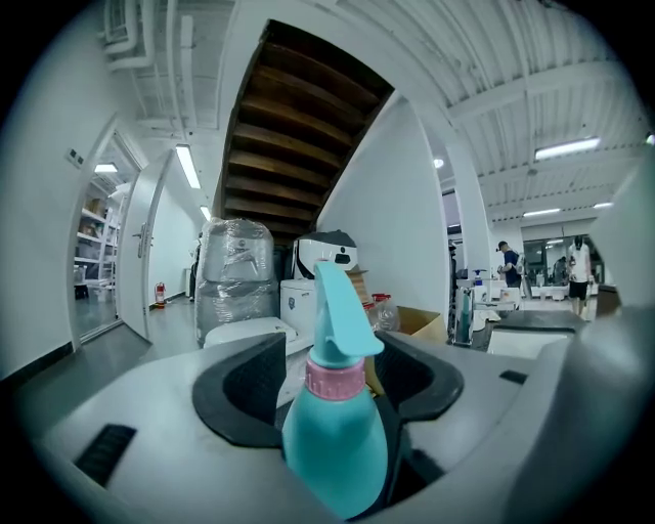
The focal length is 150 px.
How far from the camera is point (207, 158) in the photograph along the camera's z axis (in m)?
1.861

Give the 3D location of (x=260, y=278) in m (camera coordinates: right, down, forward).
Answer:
(-0.473, 0.124, 0.984)

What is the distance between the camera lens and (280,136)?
1.222 meters

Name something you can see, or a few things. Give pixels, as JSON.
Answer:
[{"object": "teal spray bottle", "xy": [333, 430]}]

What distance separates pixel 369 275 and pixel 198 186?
326.8cm

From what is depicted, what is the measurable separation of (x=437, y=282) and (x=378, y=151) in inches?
52.99

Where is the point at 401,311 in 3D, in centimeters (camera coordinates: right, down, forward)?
(53.8, 38.8, 107.7)

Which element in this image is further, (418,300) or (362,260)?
(362,260)

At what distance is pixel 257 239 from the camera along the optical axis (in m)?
1.017

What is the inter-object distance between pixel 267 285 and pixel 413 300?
3.449 feet

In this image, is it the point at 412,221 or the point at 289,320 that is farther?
the point at 412,221

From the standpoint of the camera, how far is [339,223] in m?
1.829

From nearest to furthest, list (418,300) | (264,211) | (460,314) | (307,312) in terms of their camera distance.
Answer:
(460,314)
(307,312)
(418,300)
(264,211)

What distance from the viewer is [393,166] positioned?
3.926 feet

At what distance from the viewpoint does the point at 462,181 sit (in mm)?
1340

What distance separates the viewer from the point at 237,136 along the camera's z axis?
103.8 centimetres

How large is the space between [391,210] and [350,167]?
2.902 ft

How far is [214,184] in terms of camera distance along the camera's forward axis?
266.7 cm
